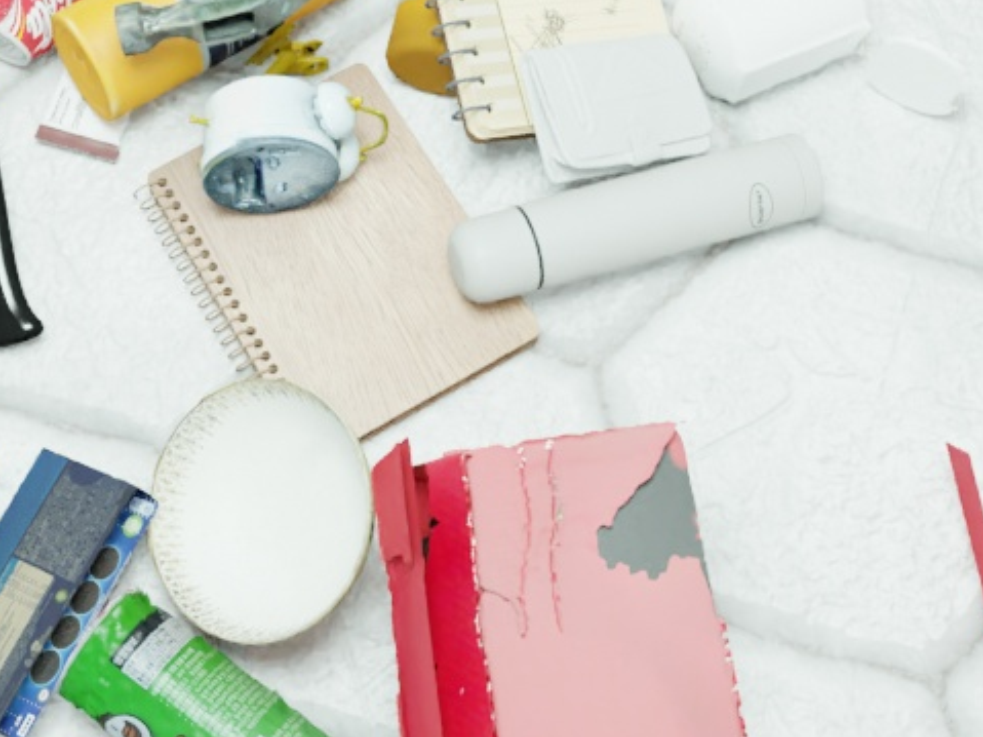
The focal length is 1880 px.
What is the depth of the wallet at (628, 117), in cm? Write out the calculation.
Edge pixels: (532, 122), (699, 83)
Physical size across the view: about 10.2 cm
Apparent size = sqrt((699 - 532)^2 + (122 - 83)^2) = 171 px
Distance from the camera = focal length * physical size / apparent size = 1880 * 10.2 / 171 = 112.1 cm
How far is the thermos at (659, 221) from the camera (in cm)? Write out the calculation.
Edge pixels: (449, 270), (822, 171)
Physical size across the view: about 22.9 cm
Apparent size = sqrt((822 - 449)^2 + (270 - 171)^2) = 386 px
Distance from the camera = focal length * physical size / apparent size = 1880 * 22.9 / 386 = 111.5 cm
